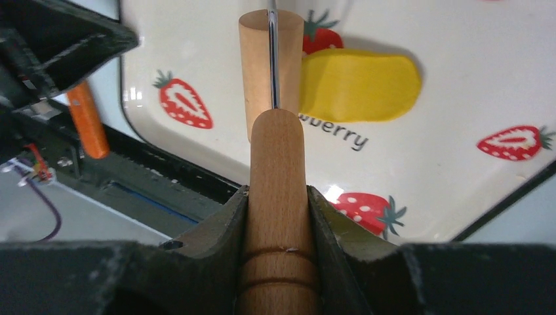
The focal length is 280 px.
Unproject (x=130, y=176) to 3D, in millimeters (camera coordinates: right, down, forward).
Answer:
(-195, 23, 364)

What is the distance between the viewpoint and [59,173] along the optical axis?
0.395 m

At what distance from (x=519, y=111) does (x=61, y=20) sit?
323mm

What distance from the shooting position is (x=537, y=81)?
0.609 feet

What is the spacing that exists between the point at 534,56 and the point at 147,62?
298 millimetres

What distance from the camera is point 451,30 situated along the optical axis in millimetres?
183

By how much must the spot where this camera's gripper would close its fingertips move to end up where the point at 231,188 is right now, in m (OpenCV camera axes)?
(-0.057, 0.018, 0.179)

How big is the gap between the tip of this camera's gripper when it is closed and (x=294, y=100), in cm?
7.2

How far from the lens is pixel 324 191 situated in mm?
291

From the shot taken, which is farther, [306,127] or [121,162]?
[121,162]

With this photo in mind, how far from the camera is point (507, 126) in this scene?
0.680 feet

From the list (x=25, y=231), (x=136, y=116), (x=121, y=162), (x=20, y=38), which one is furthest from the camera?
(x=25, y=231)

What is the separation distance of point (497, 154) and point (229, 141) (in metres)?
0.234

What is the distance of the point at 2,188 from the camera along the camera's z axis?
470 mm

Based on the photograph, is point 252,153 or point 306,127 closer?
point 252,153

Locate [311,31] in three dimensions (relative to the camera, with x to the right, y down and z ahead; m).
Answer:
(0.023, -0.094, 0.207)

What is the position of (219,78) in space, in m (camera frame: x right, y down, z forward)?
(-0.054, -0.071, 0.250)

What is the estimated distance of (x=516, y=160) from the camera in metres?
0.219

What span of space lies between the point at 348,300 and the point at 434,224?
25.4cm

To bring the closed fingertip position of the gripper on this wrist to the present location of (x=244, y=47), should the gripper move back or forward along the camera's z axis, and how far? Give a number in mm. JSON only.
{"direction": "forward", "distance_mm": 20}

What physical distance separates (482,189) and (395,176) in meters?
0.071

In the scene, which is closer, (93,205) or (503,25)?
(503,25)

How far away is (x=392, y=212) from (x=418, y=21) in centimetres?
17.6

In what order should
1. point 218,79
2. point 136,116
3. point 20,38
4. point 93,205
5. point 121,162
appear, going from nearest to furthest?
point 20,38, point 218,79, point 136,116, point 121,162, point 93,205

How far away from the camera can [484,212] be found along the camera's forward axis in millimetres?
253

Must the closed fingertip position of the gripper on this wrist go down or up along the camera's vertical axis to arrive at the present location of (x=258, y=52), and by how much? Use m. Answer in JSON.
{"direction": "up", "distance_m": 0.079}

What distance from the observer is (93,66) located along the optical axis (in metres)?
0.218
